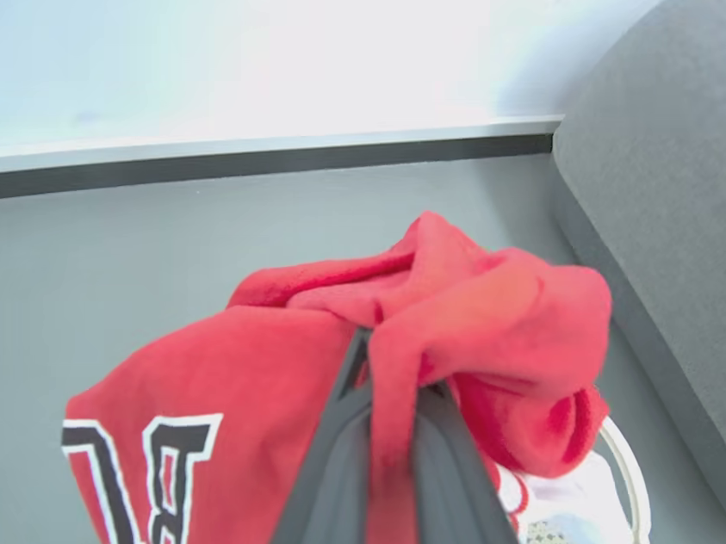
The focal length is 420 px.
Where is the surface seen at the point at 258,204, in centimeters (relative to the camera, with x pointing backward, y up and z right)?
(-58.5, 9.1, -14.1)

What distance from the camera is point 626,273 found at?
448 mm

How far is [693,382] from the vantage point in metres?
0.385

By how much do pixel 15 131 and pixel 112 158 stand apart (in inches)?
3.79

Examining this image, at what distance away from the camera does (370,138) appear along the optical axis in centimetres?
59.9

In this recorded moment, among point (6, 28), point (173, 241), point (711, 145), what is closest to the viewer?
point (711, 145)

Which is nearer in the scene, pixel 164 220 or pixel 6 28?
pixel 6 28

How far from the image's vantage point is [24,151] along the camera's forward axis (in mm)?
493

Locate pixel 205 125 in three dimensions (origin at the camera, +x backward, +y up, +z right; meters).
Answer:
(-0.535, 0.180, -0.193)

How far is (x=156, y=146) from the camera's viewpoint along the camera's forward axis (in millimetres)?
529

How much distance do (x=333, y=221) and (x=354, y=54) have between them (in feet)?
0.667

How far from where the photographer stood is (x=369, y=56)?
0.513m

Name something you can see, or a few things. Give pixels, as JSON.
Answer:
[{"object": "red jersey", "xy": [216, 417]}]

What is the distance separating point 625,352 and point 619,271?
126 millimetres

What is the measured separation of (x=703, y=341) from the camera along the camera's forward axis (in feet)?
1.215

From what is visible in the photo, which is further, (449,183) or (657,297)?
(449,183)

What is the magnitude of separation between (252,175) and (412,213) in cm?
23.2

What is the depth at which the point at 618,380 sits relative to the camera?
1.615ft
